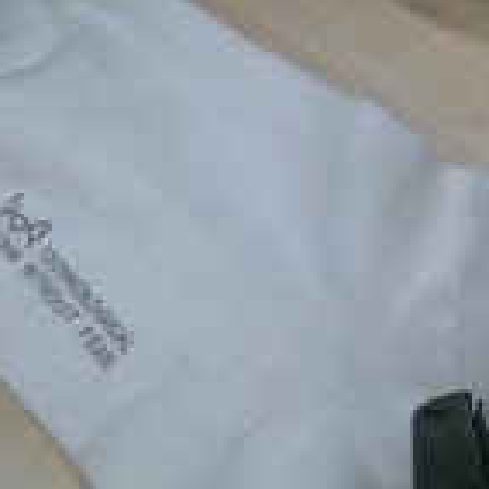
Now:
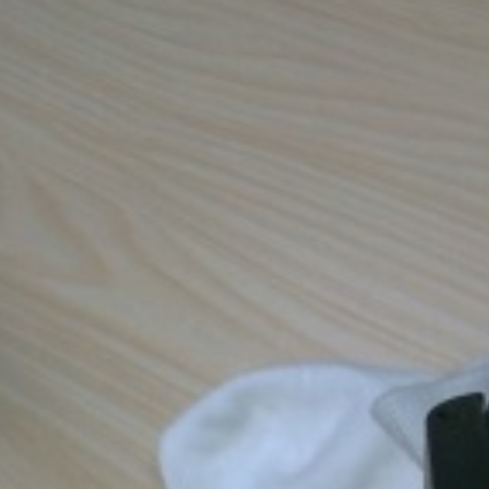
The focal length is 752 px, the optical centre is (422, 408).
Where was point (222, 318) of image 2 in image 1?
out of view
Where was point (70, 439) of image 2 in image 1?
out of view
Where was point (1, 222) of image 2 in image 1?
out of view
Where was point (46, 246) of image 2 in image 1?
out of view
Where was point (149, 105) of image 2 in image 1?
out of view
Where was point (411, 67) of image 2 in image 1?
out of view
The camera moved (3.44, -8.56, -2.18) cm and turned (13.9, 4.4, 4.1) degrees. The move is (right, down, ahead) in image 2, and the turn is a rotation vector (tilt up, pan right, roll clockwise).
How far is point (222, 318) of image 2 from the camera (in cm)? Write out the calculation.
Match in image 1: out of view, so can't triangulate
Estimated depth ≈ 23.7 cm
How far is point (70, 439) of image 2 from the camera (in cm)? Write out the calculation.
Match in image 1: out of view, so can't triangulate
Estimated depth ≈ 21.5 cm
